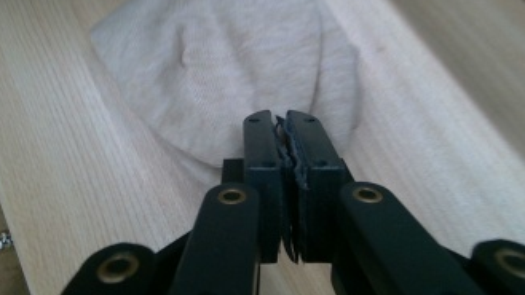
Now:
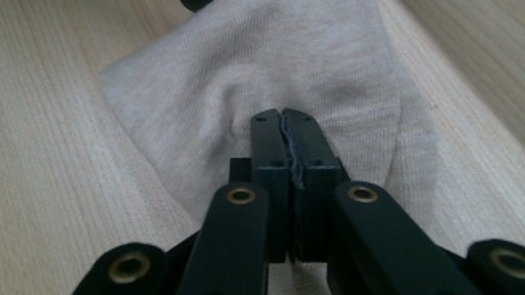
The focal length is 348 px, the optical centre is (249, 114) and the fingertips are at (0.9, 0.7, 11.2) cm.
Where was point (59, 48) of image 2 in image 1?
[53, 8]
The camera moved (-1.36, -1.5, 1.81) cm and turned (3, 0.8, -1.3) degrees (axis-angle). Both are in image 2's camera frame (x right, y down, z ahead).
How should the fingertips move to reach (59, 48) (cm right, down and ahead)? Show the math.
Match in image 1: (53, 8)
Lens distortion: small
With the camera's turn undone = (53, 8) rotated by (-3, -0.8, 1.3) degrees = (52, 22)
Disparity in y = 22 - 48 = -26 px
Pixels from centre = 22 - 114 = -92 px
Depth = (focal length · move down - pixels from centre · move ahead) / disparity = (348 · (-1.5) - (-92) · 1.81) / (-26) = (-522 - (-166.52)) / (-26) = -355.48 / (-26) = 13.7 cm
Right of the camera = (x - centre x) · depth / focal length = (59 - 249) · 13.7 / 348 = -7.5 cm
Down from the camera = (y - centre y) · depth / focal length = (48 - 114) · 13.7 / 348 = -2.6 cm
From the fingertips = (right, down, depth) - fingertips = (-7.5, -2.6, 13.7) - (0.9, 0.7, 11.2) = (-8.4, -3.3, 2.5) cm
Is that point where the fingertips would close? no
